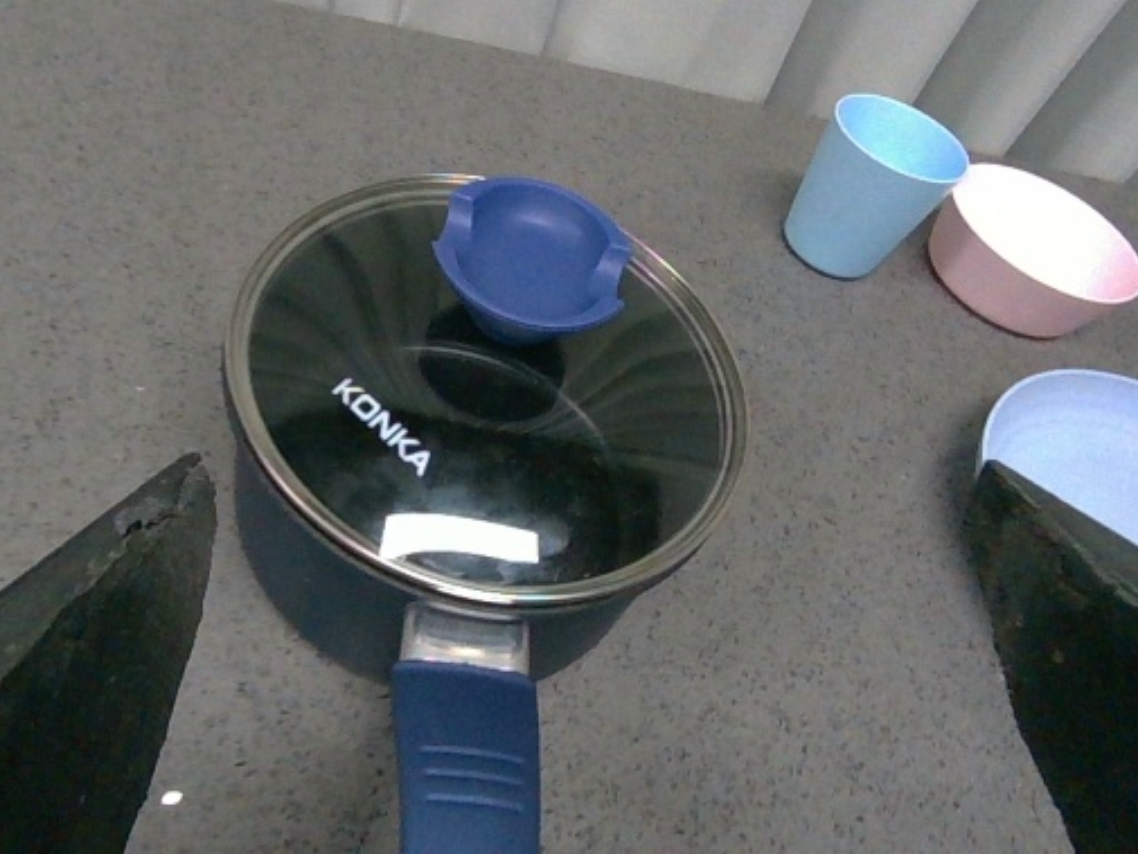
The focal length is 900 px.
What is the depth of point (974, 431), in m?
0.46
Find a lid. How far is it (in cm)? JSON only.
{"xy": [438, 420], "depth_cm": 25.9}
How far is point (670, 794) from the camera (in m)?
0.29
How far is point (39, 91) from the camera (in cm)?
45.5
